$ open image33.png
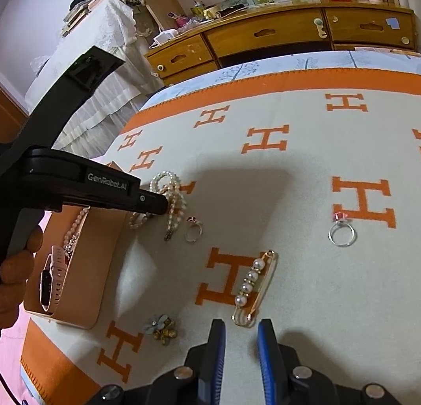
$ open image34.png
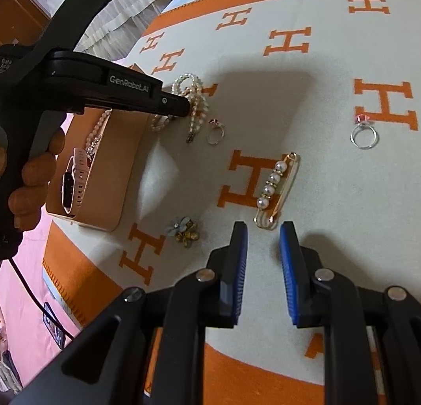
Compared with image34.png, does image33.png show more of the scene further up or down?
up

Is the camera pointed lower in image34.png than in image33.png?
yes

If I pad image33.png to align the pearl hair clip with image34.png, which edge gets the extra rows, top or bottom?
bottom

